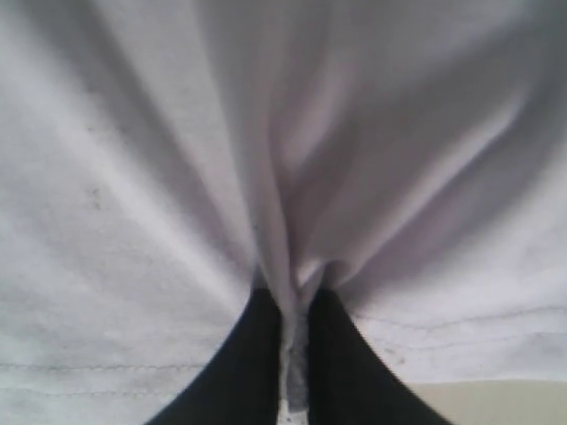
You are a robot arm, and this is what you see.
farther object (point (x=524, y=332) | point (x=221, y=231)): point (x=524, y=332)
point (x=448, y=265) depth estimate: 121 mm
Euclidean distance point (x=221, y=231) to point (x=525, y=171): 68 mm
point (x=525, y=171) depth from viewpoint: 110 mm
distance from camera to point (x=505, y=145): 109 mm
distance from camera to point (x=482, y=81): 102 mm
